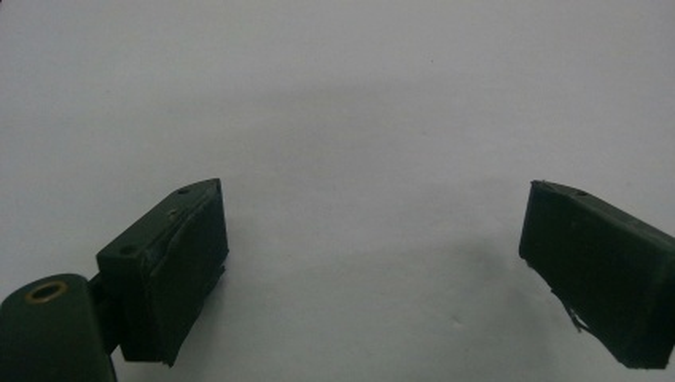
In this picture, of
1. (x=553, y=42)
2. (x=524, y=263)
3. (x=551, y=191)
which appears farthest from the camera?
(x=553, y=42)

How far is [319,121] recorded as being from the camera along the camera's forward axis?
0.409ft

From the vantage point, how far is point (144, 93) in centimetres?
12.7

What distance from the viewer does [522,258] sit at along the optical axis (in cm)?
10.2

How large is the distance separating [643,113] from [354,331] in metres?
0.142

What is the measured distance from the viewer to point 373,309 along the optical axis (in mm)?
95

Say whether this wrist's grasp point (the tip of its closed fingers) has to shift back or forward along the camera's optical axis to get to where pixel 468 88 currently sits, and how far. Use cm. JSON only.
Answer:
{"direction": "forward", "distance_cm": 2.5}

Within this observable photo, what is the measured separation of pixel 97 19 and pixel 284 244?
0.129 m

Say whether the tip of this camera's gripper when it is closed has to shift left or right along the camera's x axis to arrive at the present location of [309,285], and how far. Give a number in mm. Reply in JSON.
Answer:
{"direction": "left", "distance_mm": 18}

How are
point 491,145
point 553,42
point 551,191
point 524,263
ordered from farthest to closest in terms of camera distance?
point 553,42 → point 491,145 → point 524,263 → point 551,191

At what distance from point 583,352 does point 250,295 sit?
0.091m

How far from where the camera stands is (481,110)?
0.131m

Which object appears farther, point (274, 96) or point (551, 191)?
point (274, 96)

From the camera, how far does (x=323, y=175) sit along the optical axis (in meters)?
0.114

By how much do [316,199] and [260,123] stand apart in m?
0.036

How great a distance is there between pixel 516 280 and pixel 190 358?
0.093 m

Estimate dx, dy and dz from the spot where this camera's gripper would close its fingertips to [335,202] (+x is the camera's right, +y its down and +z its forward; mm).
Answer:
(-11, 2, -2)

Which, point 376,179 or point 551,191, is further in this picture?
point 376,179

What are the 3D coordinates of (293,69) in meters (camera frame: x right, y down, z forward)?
(-0.017, -0.048, 0.136)

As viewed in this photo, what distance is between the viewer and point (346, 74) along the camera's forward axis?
0.447 ft

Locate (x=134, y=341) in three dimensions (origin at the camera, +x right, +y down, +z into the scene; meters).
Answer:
(-0.037, 0.027, 0.062)

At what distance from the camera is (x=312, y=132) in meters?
0.122

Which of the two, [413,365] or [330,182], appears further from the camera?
[330,182]

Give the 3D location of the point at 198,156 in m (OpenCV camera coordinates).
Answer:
(-0.046, -0.011, 0.115)

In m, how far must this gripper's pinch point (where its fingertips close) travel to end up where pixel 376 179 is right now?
0.007

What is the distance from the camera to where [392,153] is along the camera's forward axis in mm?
120

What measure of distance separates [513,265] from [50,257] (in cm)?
13.4
